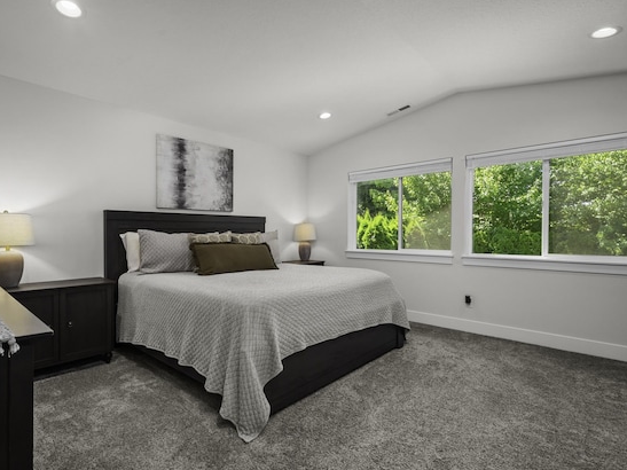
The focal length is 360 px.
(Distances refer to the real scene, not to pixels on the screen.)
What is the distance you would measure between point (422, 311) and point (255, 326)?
2.80 metres

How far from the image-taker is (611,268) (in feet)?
10.2

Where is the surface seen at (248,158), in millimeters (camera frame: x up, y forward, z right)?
(955, 4496, -825)

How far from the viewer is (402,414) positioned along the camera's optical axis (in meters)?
2.10

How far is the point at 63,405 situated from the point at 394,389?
2.07 m

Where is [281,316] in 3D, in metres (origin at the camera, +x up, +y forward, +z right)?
(-0.48, 2.10, -0.19)

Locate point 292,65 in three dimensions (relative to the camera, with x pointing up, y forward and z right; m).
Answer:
(1.37, 2.92, -0.17)

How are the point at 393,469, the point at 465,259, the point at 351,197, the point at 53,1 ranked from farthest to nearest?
the point at 351,197
the point at 465,259
the point at 53,1
the point at 393,469

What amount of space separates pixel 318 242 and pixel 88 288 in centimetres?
310

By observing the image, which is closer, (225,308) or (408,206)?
(225,308)

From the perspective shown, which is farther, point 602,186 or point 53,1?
point 602,186

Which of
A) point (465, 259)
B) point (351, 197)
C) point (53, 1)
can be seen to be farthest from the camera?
point (351, 197)

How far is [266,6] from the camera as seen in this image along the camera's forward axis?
220 centimetres

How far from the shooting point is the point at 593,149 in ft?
10.6

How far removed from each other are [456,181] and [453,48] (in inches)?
58.9

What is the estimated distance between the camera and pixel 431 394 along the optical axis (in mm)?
2361

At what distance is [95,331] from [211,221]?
161 centimetres

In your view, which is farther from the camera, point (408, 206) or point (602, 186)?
point (408, 206)

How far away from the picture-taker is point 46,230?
9.54ft

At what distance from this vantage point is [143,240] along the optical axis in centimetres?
314

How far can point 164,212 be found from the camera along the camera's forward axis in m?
3.64

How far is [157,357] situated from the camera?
2.64m

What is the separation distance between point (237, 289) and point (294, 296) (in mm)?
362
